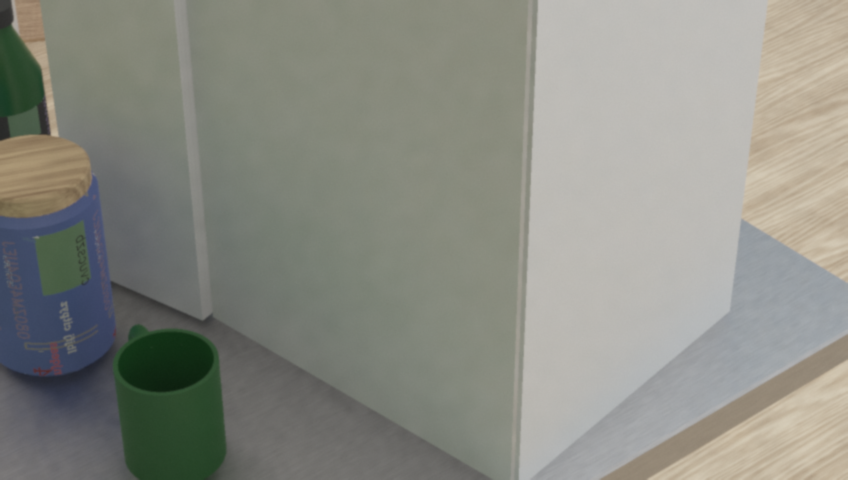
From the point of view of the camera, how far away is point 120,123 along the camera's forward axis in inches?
48.13

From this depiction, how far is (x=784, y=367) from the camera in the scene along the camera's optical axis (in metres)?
1.24

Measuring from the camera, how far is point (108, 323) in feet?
4.07

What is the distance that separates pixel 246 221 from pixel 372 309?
0.372ft

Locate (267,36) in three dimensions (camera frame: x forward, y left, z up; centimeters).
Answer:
(110.3, 9.5, 12.3)

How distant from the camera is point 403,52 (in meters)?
1.03

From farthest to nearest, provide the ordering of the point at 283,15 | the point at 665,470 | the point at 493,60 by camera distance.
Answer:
1. the point at 665,470
2. the point at 283,15
3. the point at 493,60

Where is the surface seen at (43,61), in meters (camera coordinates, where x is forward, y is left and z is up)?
(2.837, 0.592, 0.278)

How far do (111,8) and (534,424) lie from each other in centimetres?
37.8

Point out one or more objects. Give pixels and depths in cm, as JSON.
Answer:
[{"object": "mug", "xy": [173, 419], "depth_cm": 111.5}]

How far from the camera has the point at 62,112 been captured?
49.29 inches

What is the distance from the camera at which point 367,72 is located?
105.6 cm

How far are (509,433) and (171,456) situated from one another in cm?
21.0

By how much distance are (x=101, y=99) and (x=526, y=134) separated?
0.36 meters

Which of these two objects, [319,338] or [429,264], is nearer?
[429,264]

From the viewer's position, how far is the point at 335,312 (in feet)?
3.89

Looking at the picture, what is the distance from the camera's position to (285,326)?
4.042 ft

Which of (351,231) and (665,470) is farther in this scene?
(665,470)
